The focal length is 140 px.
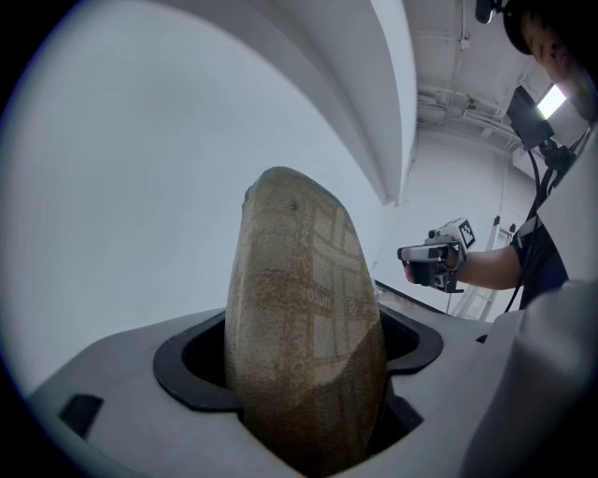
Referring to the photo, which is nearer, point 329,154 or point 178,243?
point 178,243

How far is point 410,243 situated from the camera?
2.17 meters

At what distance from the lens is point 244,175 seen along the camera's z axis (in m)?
0.27

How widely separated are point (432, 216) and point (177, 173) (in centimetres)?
306.4

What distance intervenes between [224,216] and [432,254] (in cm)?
40.3

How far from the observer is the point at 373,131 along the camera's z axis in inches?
21.81

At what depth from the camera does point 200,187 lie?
0.21 m

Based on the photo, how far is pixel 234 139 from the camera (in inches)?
8.57

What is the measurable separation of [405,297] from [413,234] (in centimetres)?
117.2

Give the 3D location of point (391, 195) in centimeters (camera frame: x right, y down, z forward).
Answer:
(119.9, -58.9, 169.4)

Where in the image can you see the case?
(304, 317)

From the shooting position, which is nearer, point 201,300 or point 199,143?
point 199,143

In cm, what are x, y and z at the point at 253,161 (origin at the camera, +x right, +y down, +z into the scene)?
(-10.4, -16.5, 26.8)

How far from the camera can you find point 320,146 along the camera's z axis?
41.0 centimetres

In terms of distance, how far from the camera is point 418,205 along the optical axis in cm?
208.3

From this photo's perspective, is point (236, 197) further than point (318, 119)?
No

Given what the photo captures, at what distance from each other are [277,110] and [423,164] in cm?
303.7

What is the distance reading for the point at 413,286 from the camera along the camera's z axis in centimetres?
211.6
